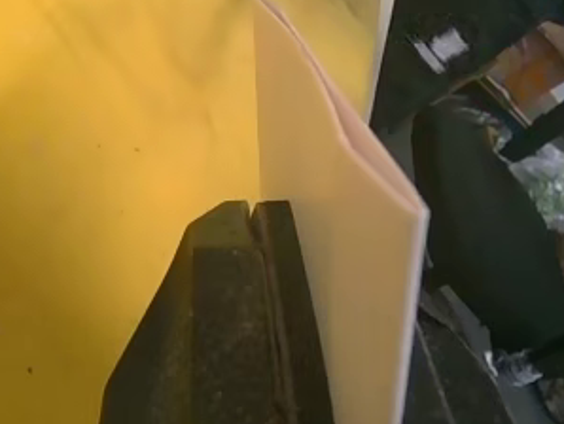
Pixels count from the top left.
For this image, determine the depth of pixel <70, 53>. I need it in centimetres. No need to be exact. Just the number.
17
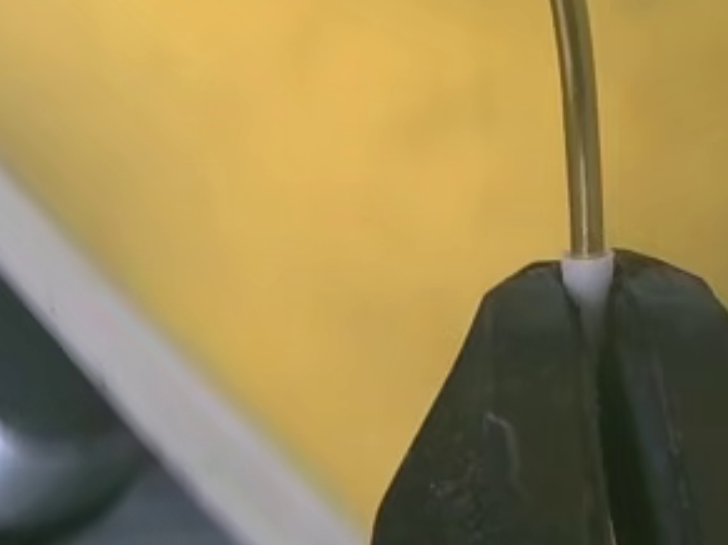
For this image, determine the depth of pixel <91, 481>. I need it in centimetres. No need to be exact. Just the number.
35
